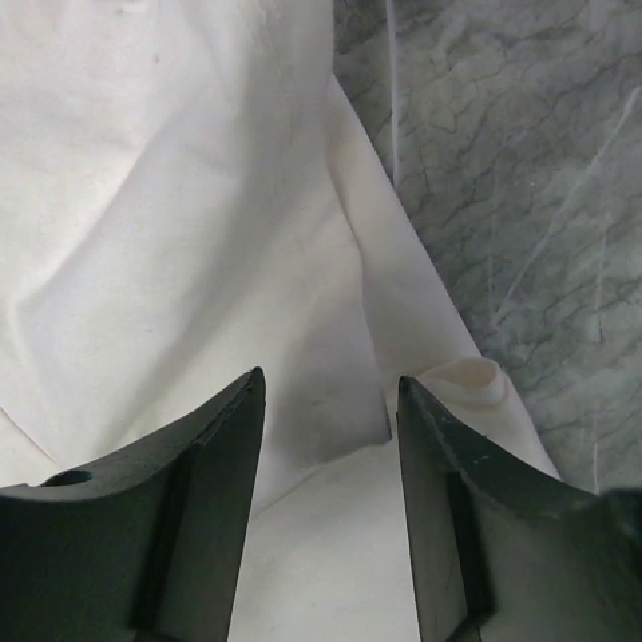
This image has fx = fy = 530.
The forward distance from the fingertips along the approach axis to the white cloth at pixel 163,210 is 0.049 m.
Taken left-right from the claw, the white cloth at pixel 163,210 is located 0.053 m to the left.
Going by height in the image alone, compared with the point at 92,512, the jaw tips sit higher.
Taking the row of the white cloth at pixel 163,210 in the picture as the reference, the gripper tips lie below it.
